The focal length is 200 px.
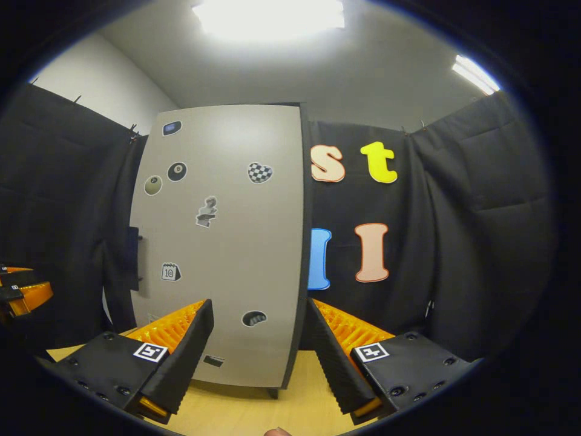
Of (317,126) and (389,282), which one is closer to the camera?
(389,282)

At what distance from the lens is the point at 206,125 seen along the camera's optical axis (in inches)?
11.70

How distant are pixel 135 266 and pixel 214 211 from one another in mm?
185

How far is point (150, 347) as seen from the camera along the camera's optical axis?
5.2 cm

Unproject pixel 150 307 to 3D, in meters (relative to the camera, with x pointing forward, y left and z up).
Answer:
(0.243, 0.244, -0.186)

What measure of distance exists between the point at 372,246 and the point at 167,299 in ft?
2.768

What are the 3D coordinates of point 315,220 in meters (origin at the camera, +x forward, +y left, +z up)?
(0.888, -0.117, -0.014)

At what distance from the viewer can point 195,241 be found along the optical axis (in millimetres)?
267

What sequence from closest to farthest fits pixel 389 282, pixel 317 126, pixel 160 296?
pixel 160 296, pixel 389 282, pixel 317 126

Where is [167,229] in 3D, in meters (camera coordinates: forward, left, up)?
(0.266, 0.198, -0.020)

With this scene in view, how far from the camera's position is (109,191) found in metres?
0.710

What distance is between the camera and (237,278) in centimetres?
26.2

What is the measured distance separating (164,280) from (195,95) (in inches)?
98.28

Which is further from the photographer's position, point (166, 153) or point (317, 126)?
point (317, 126)

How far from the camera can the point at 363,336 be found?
85 mm

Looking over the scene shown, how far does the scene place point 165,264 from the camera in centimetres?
25.8

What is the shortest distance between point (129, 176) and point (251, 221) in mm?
993

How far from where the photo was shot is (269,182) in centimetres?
28.3

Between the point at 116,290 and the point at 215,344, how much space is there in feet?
2.849

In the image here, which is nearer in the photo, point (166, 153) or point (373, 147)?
point (166, 153)

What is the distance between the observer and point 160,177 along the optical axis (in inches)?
10.93

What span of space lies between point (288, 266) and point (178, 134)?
333mm

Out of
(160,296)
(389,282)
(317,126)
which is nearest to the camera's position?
(160,296)
